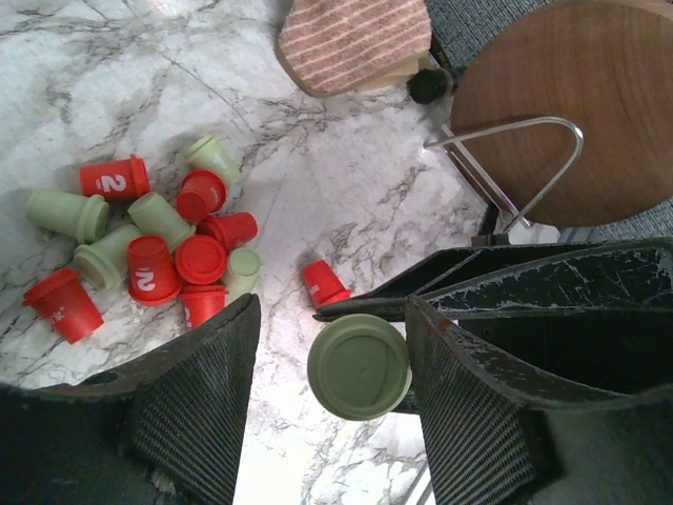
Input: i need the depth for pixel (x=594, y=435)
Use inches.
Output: 1.8 in
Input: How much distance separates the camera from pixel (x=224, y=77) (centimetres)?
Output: 39.9 cm
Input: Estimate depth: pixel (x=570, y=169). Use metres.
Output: 0.443 m
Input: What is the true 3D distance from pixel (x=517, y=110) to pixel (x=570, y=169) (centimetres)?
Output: 8.6 cm
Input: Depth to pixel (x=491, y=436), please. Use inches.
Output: 2.7 in
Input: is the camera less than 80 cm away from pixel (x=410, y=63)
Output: yes
